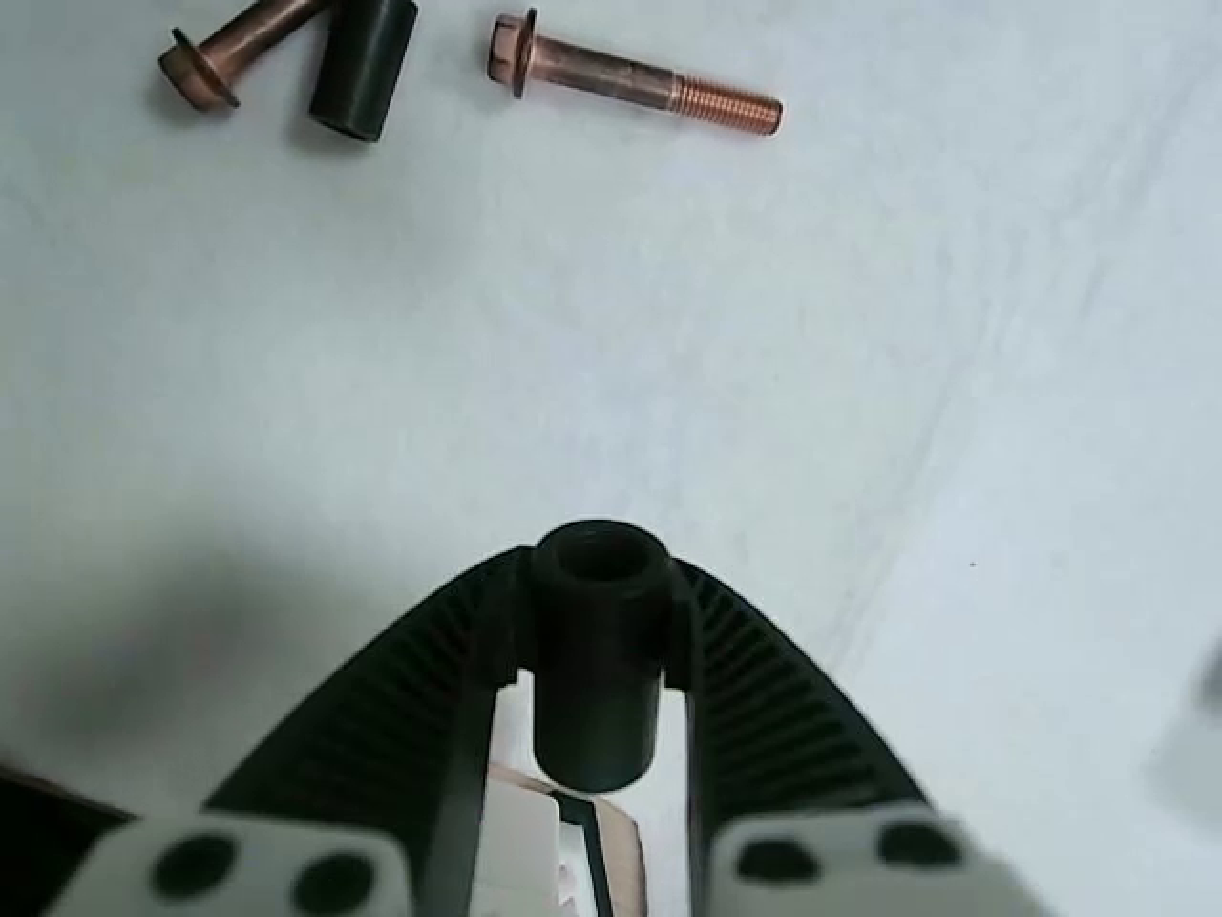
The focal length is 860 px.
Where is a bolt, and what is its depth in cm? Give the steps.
Location: (640, 79)
Opposite edges: (491, 41), (753, 135)
Size in pixels = sqrt((753 - 491)^2 + (135 - 41)^2) = 278 px
Actual size: about 6.9 cm
Distance from the camera = focal length * actual size / size in pixels = 860 * 6.9 / 278 = 21.3 cm
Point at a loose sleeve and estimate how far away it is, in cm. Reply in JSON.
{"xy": [365, 63], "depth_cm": 20.3}
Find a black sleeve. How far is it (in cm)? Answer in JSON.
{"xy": [596, 660], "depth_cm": 12.6}
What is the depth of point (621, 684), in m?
0.129
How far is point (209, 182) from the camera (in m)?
0.219
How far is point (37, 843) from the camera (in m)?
0.232
